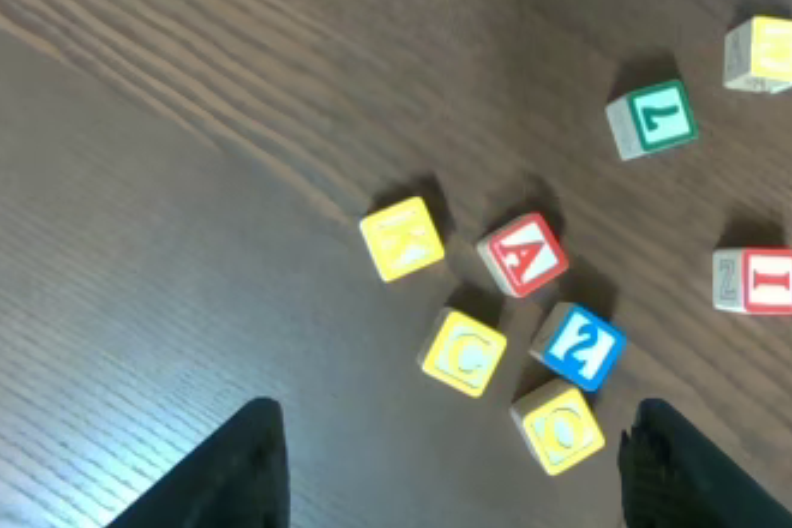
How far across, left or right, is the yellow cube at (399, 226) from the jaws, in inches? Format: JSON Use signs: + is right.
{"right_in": -0.9}

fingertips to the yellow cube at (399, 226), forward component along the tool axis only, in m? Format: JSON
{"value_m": 0.234}

